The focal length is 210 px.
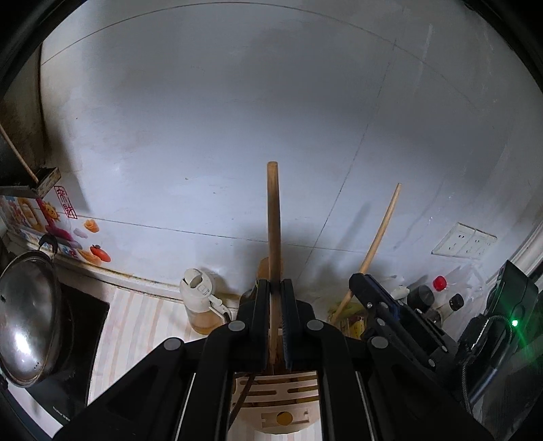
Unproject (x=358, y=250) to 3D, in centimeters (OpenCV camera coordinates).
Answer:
(14.0, 3.2, 32.2)

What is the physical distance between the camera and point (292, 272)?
365 mm

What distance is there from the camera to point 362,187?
9.25 inches

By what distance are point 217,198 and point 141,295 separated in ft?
1.179

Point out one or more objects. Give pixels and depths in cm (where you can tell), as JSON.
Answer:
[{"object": "lidded steel pot", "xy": [27, 322]}, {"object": "wooden chopstick", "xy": [273, 231]}, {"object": "white tiled wall", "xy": [238, 119], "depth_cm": 17.9}, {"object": "oil jug", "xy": [200, 305], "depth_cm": 29.7}, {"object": "beige slotted utensil holder", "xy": [282, 404], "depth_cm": 17.6}]

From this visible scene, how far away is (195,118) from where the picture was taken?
0.574 ft

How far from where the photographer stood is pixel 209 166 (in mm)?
216

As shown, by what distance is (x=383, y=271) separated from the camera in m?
0.371

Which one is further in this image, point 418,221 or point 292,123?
point 418,221

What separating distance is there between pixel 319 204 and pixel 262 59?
0.587 feet

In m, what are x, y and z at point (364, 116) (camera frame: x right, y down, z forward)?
(0.091, -0.114, 0.171)

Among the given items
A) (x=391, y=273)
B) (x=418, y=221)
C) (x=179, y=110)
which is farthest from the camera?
(x=391, y=273)

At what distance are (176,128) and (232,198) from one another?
0.357 feet

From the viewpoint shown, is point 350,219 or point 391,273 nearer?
point 350,219

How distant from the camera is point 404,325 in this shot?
0.478 ft

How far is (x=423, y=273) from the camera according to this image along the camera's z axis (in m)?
0.391

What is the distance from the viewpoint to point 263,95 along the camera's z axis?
0.162 metres

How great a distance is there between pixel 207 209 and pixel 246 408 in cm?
24.9
